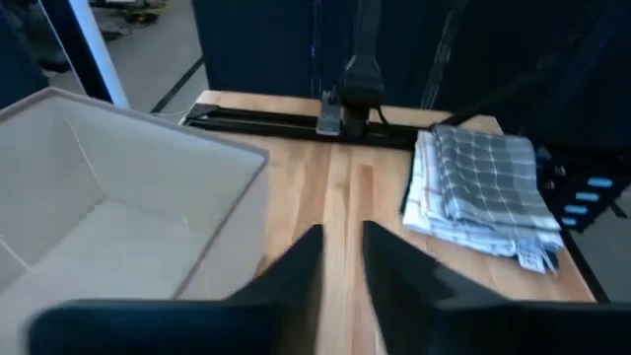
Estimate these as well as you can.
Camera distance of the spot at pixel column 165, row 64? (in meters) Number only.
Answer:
3.142
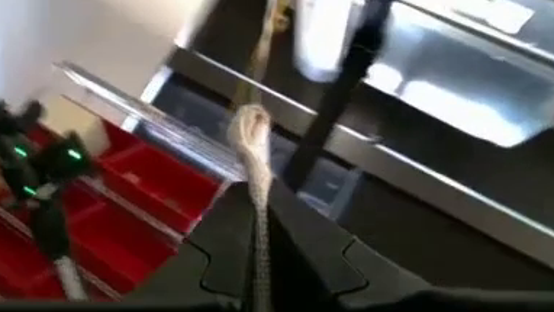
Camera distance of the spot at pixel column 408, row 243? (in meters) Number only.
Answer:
3.296
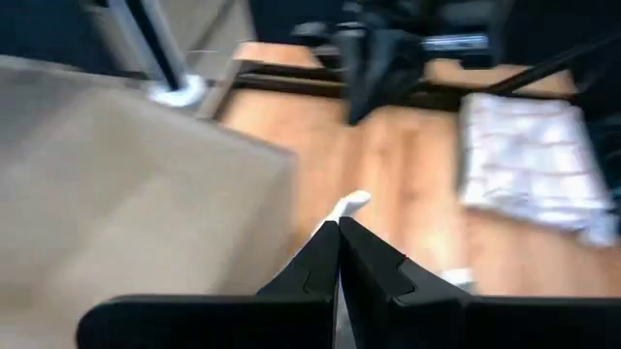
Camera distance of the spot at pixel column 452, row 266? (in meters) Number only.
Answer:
0.473
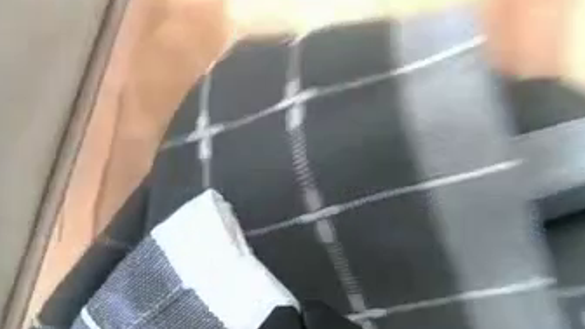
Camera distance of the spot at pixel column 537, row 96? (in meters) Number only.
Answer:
0.174
